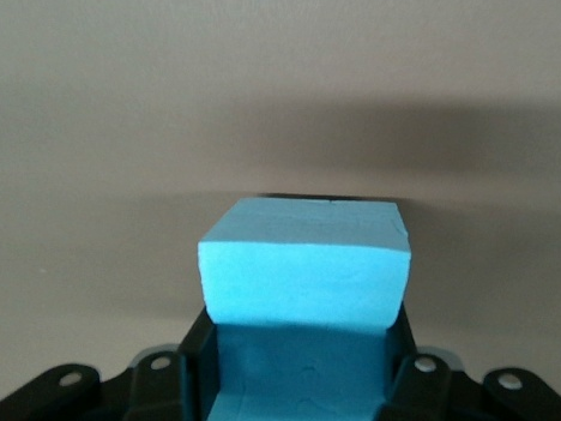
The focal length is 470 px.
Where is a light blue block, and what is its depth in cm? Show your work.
Pixel: (305, 277)
Opposite edges: (209, 313), (394, 320)
Span in the image = √((394 - 209)² + (320 - 313)²) = 185 px
True span ≈ 5.5 cm
Depth = focal length · true span / span in the image = 470 · 5.5 / 185 = 14.0 cm
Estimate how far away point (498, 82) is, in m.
0.198
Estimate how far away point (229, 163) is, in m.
0.214
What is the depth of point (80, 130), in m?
0.213
